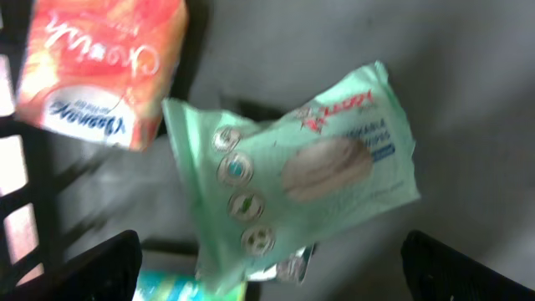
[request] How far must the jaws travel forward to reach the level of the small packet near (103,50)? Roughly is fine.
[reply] ~5 centimeters
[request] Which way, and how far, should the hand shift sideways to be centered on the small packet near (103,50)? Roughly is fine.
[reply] 7 centimeters to the left
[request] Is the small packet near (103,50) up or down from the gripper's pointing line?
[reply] up
